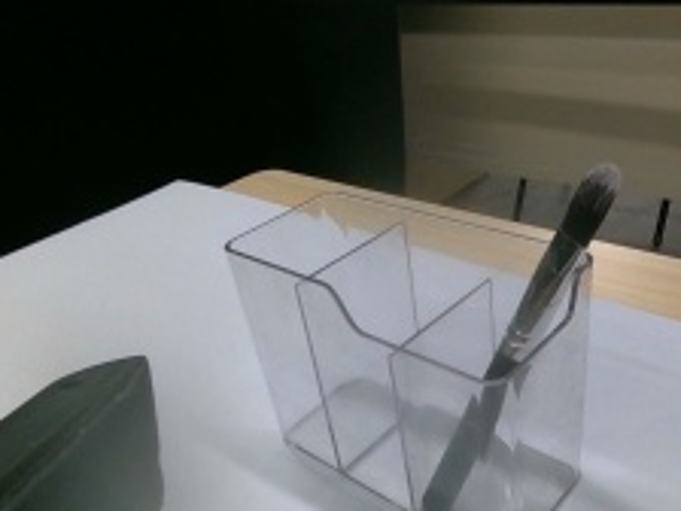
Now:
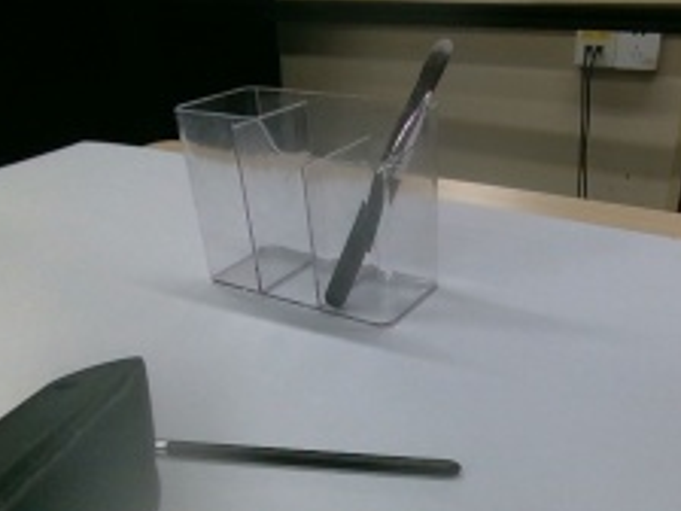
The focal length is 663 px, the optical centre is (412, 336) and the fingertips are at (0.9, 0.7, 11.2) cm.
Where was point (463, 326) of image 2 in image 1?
out of view
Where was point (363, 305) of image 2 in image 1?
out of view
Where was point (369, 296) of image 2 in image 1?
[483, 493]
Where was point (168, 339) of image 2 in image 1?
out of view
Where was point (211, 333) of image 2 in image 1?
out of view
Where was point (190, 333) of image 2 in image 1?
out of view
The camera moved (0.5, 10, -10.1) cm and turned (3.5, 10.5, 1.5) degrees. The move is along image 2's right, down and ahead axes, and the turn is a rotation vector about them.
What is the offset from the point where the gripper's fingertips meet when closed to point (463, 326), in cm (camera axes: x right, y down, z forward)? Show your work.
In image 1: out of view, so can't triangulate
Depth ~ 33.6 cm
Right of the camera = (x - centre x) * depth / focal length = (463 - 412) * 33.6 / 663 = 2.6 cm
Down from the camera = (y - centre y) * depth / focal length = (326 - 336) * 33.6 / 663 = -0.5 cm
Offset = (right, down, depth) - fingertips = (2.6, -0.5, 33.6) - (0.9, 0.7, 11.2) = (1.7, -1.2, 22.4) cm
Between the fingers? no
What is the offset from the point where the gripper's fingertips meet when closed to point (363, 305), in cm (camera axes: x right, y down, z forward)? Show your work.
In image 1: out of view, so can't triangulate
Depth ~ 33.6 cm
Right of the camera = (x - centre x) * depth / focal length = (363 - 412) * 33.6 / 663 = -2.5 cm
Down from the camera = (y - centre y) * depth / focal length = (305 - 336) * 33.6 / 663 = -1.6 cm
Offset = (right, down, depth) - fingertips = (-2.5, -1.6, 33.6) - (0.9, 0.7, 11.2) = (-3.4, -2.3, 22.4) cm
Between the fingers? no
